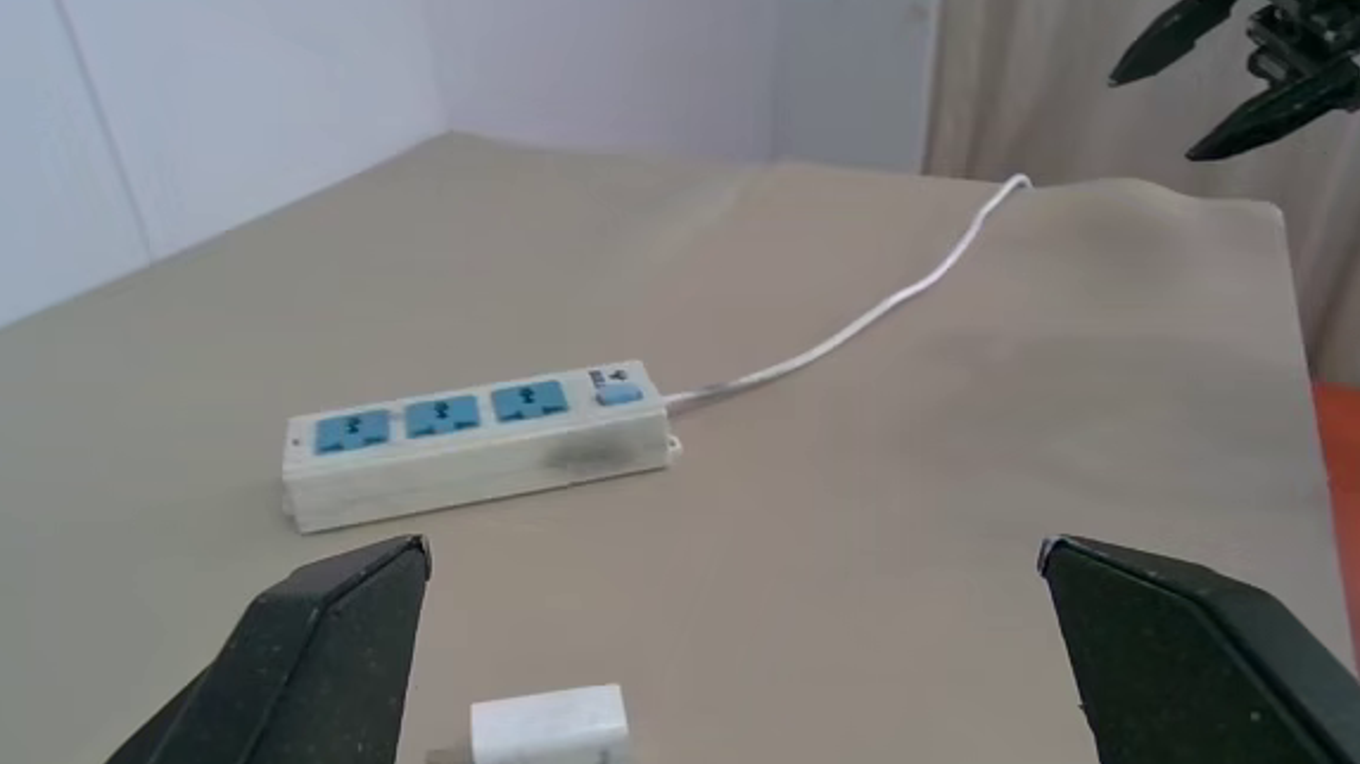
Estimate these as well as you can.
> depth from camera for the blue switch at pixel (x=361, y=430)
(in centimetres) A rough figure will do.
41cm.
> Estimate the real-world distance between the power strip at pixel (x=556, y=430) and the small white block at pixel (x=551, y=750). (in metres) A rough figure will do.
0.17m.
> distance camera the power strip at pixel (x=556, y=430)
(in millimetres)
401mm.
